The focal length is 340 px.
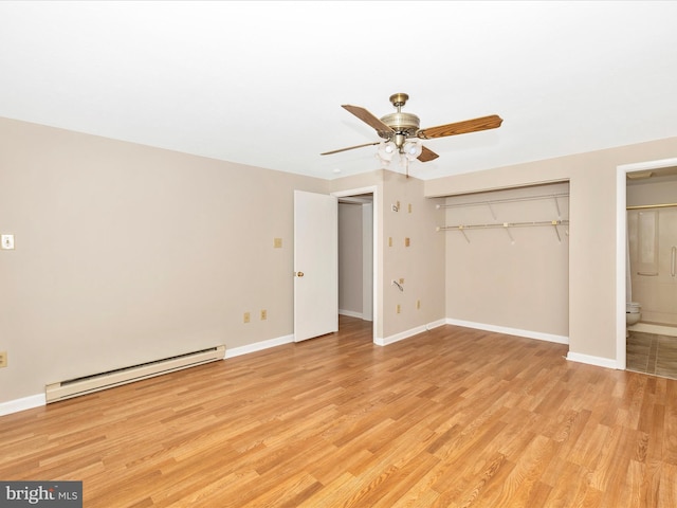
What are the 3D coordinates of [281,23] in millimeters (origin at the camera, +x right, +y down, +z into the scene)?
(-267, -1084, 1614)

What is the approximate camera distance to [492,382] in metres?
3.36

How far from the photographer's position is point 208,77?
6.92 ft

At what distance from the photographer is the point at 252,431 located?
98.0 inches

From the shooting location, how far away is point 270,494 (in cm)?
185

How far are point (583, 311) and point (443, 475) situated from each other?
9.75ft

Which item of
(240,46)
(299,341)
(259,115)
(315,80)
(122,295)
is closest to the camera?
(240,46)

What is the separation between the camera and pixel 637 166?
3.54 meters

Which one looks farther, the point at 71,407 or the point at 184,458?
the point at 71,407

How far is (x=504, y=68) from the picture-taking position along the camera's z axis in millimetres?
2012

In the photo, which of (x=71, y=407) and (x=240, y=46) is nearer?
(x=240, y=46)

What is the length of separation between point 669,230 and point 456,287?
3214 mm

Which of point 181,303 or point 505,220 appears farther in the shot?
point 505,220

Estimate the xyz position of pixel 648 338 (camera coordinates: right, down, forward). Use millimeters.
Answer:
(4448, 1205, 4910)

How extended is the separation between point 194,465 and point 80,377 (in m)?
1.78

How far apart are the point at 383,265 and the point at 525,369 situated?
201cm

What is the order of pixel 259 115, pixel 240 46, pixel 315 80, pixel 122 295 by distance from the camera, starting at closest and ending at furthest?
1. pixel 240 46
2. pixel 315 80
3. pixel 259 115
4. pixel 122 295

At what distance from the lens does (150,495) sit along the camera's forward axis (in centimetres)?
183

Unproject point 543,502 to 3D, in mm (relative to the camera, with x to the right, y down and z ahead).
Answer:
(1073, 1301, 1797)

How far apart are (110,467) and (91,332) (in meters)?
1.53

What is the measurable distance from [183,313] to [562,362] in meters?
4.29

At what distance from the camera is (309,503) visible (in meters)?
1.79

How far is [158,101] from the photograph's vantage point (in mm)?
2457
